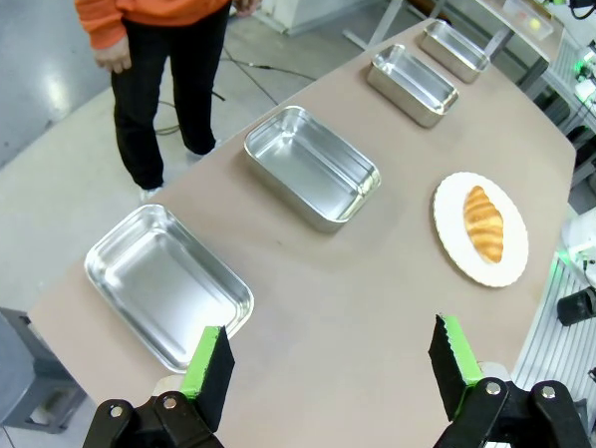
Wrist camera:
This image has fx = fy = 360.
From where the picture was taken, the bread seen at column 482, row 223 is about 568 millimetres away.
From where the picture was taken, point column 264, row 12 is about 2080 millimetres away.
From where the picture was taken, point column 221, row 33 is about 939 millimetres away.
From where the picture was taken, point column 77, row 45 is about 1673 millimetres away.
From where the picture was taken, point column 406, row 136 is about 647 millimetres away.
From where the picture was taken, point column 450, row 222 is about 576 millimetres away.
